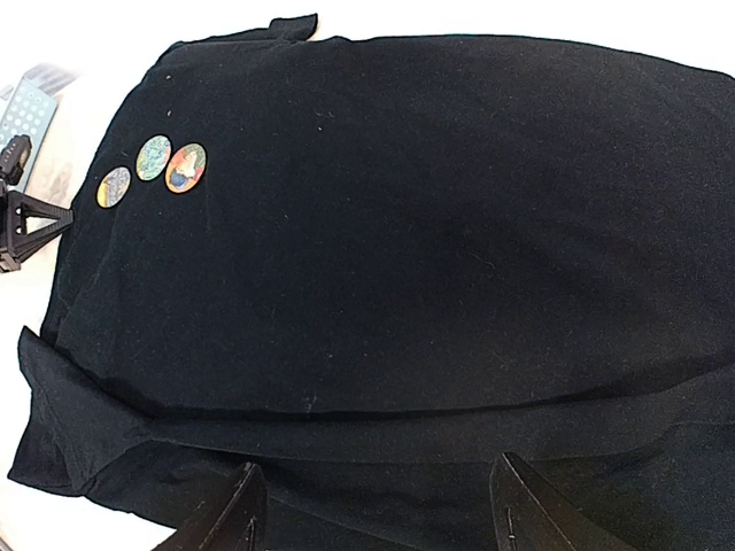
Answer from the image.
Seen from the camera, which is farther off, the point at (225, 133) or the point at (575, 455)?

point at (225, 133)

how far away is the point at (100, 277) from the camera in this shot
Measure in cm. Number only.

28

From the camera, how far is the point at (92, 211)? Measure in cm. Number only.

32

How far does the camera sit from the point at (329, 232)? Measure in cm. Number only.

24

what depth is the point at (366, 258) at
Measure in cm. Number only.

23

Depth to the point at (61, 278), please. Measure in cm. Number only.

31

